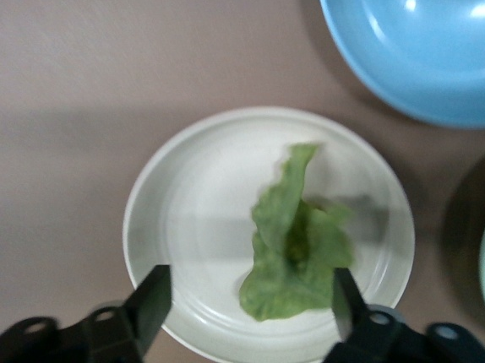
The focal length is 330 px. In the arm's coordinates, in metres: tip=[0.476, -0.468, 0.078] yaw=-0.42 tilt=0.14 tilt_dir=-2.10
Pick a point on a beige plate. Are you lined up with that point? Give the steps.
Beige plate: pixel (178, 211)
Where the gripper would land: (259, 233)
Gap right in the picture ≈ -0.058 m
Gap up in the picture ≈ 0.014 m
Picture right, in the arm's axes = (cos(yaw), sin(yaw)) = (cos(-0.42), sin(-0.42)) = (0.913, -0.408)
Picture up, in the arm's axes = (-sin(yaw), cos(yaw)) = (0.408, 0.913)
Move = gap right × picture right + gap up × picture up = -0.058 × (0.913, -0.408) + 0.014 × (0.408, 0.913) = (-0.047, 0.036) m
New position = tip + move = (0.476, -0.468) + (-0.047, 0.036) = (0.429, -0.432) m
Length of the move = √((-0.047)² + 0.036²) = 0.059 m
Lined up (within 0.02 m)? 0.059 ≥ 0.02, so no
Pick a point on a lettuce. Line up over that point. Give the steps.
Lettuce: pixel (291, 240)
Where the gripper would land: (259, 233)
Gap right in the picture ≈ 0.022 m
Gap up in the picture ≈ -0.002 m
Picture right, in the arm's axes = (cos(yaw), sin(yaw)) = (cos(-0.42), sin(-0.42)) = (0.913, -0.408)
Picture up, in the arm's axes = (-sin(yaw), cos(yaw)) = (0.408, 0.913)
Move = gap right × picture right + gap up × picture up = 0.022 × (0.913, -0.408) + (-0.002) × (0.408, 0.913) = (0.019, -0.011) m
New position = tip + move = (0.476, -0.468) + (0.019, -0.011) = (0.495, -0.479) m
Length of the move = √(0.019² + (-0.011)²) = 0.022 m
Lined up to begin with (within 0.02 m)? 0.022 ≥ 0.02, so no
